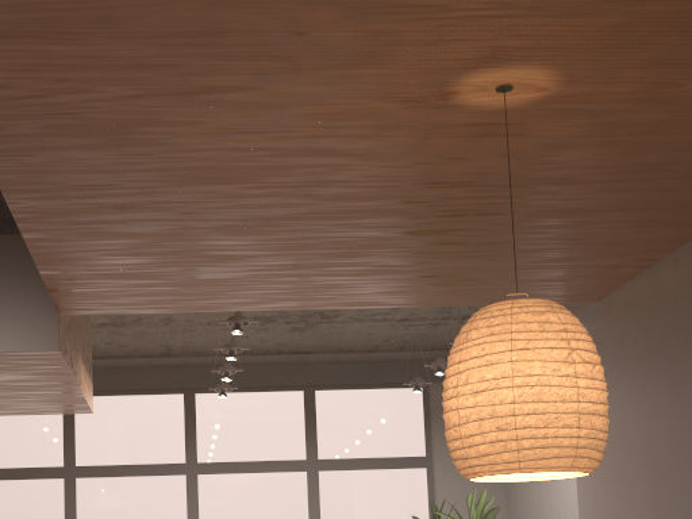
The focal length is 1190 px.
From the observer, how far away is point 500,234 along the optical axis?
4.67 meters

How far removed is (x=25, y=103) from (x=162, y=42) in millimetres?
509

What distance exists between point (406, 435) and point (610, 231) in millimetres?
5651

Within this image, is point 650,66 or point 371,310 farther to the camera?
point 371,310

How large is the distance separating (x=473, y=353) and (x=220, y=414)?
718 centimetres

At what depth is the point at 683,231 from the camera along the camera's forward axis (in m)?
4.79

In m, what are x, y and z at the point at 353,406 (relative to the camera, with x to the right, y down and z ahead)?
(0.07, 1.24, 10.13)

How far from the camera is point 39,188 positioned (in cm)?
383

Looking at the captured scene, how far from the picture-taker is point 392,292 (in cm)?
551

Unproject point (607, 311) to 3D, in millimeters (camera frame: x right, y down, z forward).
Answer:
(1227, 255, 5796)

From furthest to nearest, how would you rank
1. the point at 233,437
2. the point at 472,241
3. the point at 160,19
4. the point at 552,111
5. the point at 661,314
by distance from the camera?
the point at 233,437
the point at 661,314
the point at 472,241
the point at 552,111
the point at 160,19

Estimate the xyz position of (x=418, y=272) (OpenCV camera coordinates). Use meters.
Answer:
(0.30, 0.06, 5.17)

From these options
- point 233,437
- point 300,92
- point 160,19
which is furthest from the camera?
point 233,437

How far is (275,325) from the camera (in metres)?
8.97

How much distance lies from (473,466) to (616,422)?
2.87 metres

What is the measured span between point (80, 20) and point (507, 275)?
115 inches

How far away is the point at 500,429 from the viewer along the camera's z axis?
2.89m

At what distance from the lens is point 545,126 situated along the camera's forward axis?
3596mm

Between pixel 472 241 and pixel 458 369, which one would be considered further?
pixel 472 241

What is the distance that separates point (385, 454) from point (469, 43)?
7.35 metres

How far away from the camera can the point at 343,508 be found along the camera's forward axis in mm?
9892

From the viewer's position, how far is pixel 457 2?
281 cm

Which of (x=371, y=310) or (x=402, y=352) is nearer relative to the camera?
(x=371, y=310)
